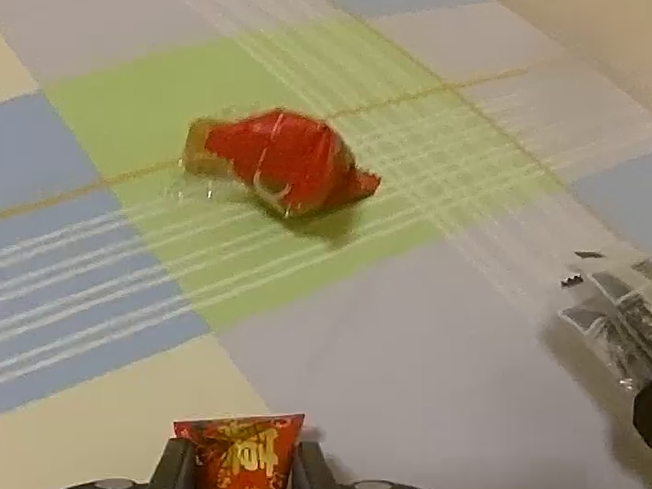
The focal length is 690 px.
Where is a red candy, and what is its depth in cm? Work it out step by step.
Position in the image: (298, 166)
Edge pixels: (263, 200), (304, 115)
Span in pixels = √((304 − 263)² + (200 − 115)²) = 94 px
True span ≈ 3.1 cm
Distance = focal length × true span / span in pixels = 690 × 3.1 / 94 = 22.8 cm
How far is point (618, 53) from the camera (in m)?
0.341
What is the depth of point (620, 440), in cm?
19.6
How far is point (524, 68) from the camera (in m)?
0.339
